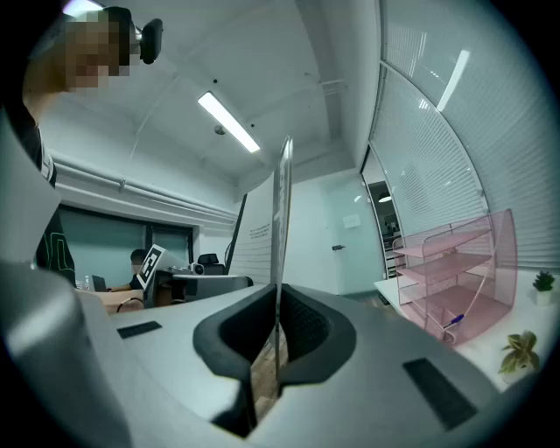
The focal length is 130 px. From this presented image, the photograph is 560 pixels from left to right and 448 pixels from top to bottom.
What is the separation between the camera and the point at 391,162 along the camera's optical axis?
1.09 meters

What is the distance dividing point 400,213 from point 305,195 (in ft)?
5.54

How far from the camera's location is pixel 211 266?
1870 mm

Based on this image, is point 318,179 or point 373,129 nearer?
point 373,129

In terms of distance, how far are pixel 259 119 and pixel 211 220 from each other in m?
2.22

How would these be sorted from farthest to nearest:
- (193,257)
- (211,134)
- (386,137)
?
(193,257)
(211,134)
(386,137)

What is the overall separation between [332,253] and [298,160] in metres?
2.10

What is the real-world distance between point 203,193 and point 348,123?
3077 millimetres

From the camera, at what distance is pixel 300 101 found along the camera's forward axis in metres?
1.75

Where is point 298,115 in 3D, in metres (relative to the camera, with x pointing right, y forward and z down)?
(0.328, 2.026, -1.890)

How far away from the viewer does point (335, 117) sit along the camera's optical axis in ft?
6.79

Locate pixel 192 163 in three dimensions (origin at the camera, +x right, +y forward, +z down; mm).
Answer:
(-1835, 2315, -1177)

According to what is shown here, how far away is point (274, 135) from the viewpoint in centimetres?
241.1

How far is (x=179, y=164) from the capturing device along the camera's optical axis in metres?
2.06

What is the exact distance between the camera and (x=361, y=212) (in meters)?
2.09

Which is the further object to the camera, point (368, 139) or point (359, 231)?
point (359, 231)

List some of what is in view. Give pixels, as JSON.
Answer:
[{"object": "desk organizer", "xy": [454, 281]}, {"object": "notebook", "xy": [282, 219]}]

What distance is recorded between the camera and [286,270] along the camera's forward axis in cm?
246.5
